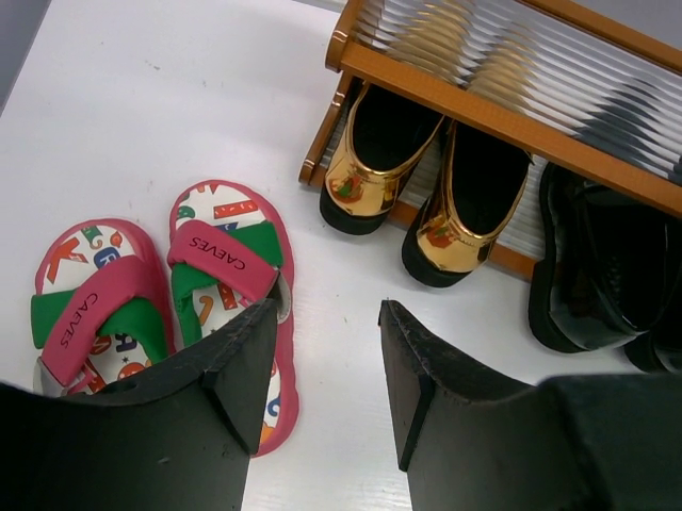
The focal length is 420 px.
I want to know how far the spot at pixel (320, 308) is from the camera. 41.9 cm
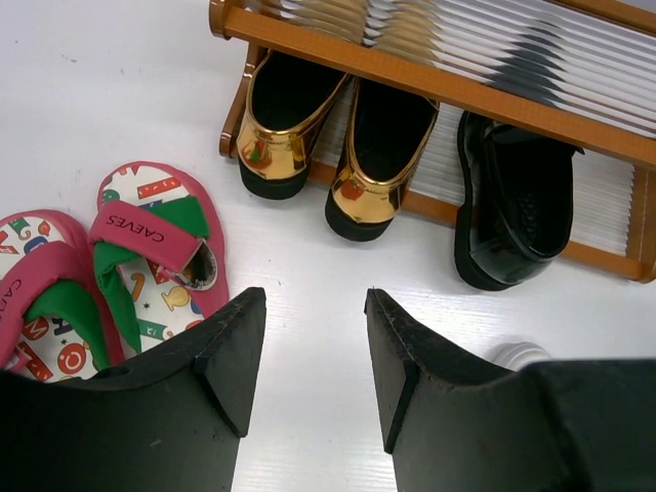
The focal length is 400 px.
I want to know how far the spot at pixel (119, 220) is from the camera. 32.8 cm
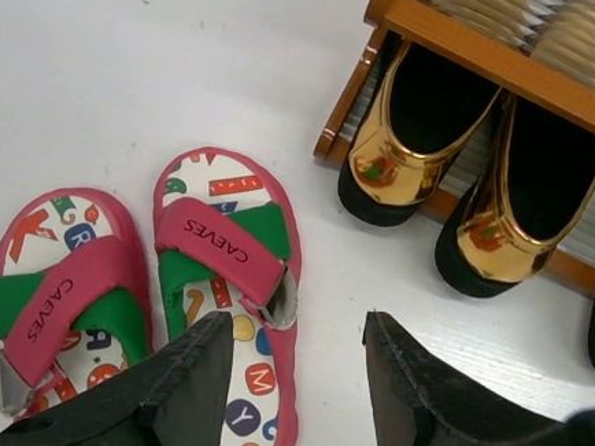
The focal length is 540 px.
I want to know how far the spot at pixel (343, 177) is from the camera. 41.0 cm
